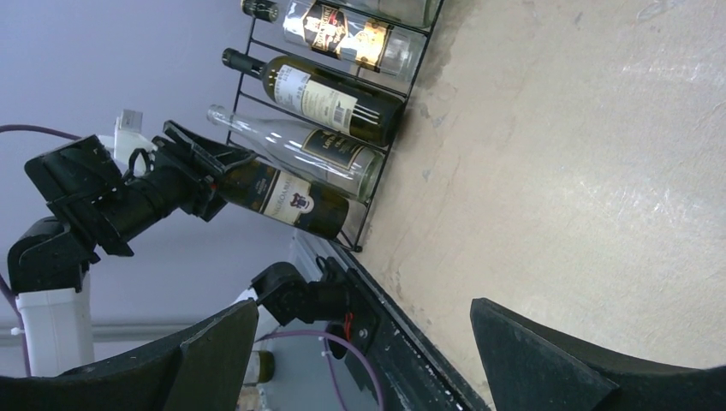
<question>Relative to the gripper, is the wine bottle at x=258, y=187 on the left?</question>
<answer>yes</answer>
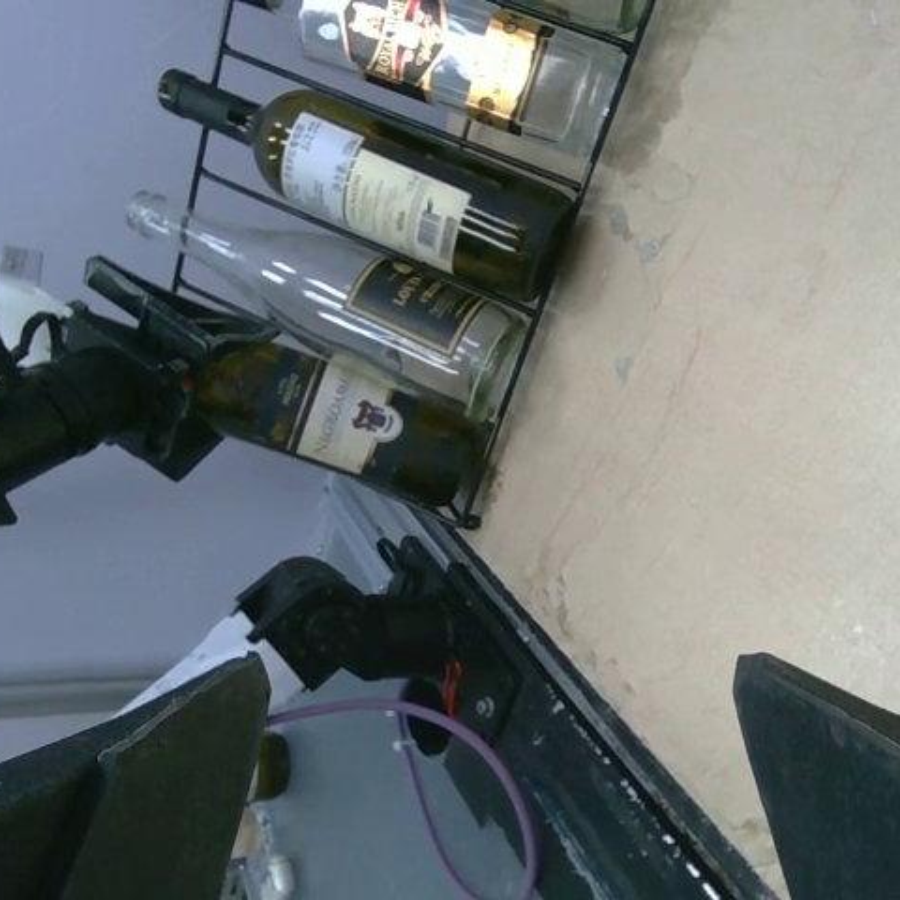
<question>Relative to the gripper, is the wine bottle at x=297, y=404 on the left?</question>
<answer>yes</answer>
